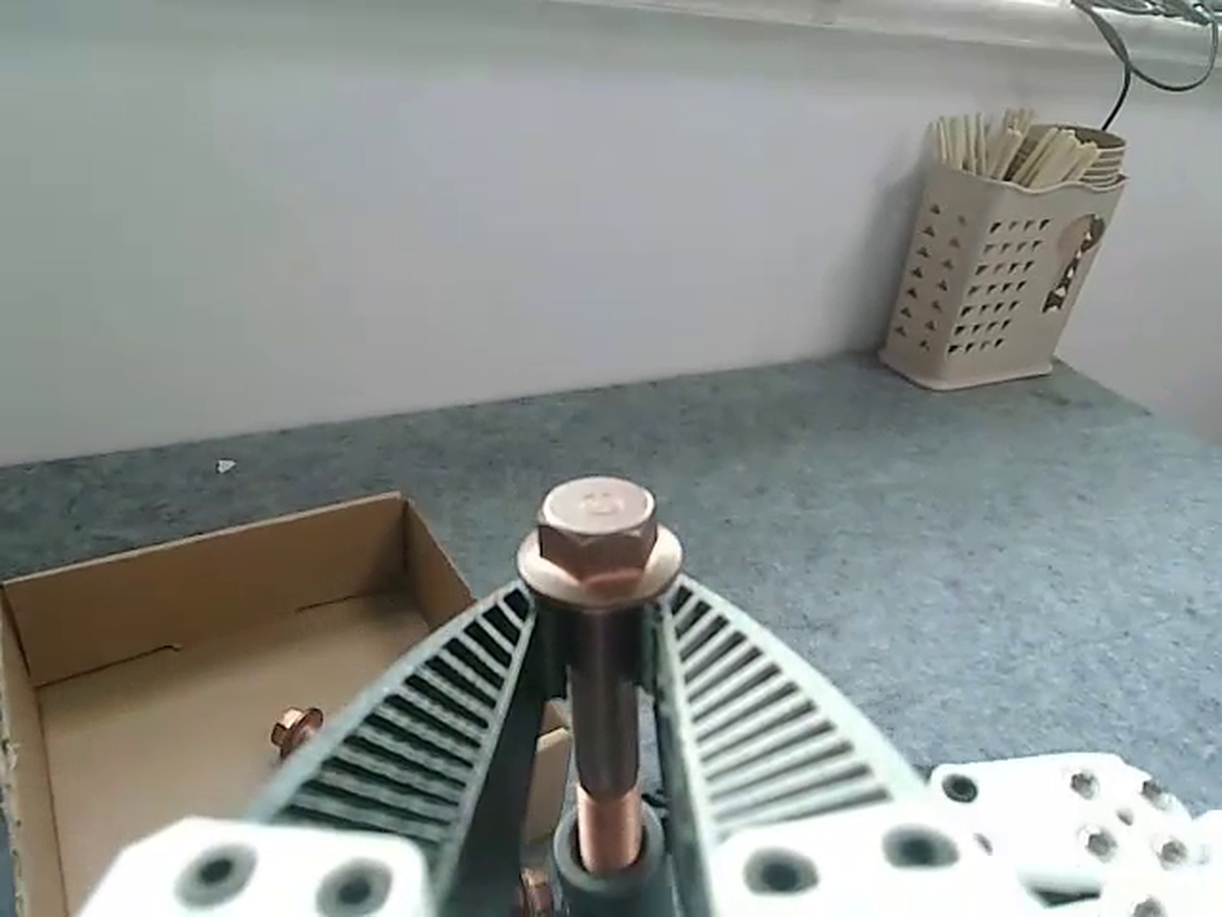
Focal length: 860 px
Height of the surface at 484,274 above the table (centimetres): 8.8
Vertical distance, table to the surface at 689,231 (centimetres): 10.9
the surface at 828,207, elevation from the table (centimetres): 12.1
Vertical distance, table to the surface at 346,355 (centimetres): 4.3
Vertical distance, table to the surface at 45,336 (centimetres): 7.0
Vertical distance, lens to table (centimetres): 27.7
